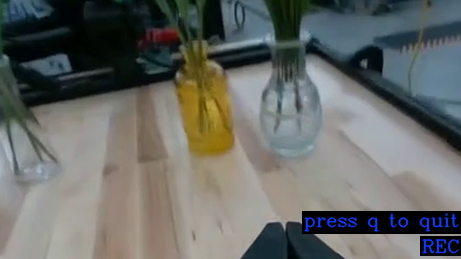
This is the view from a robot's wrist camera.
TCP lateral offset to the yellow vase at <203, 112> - Left: 6cm.
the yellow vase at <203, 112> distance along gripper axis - 34cm.
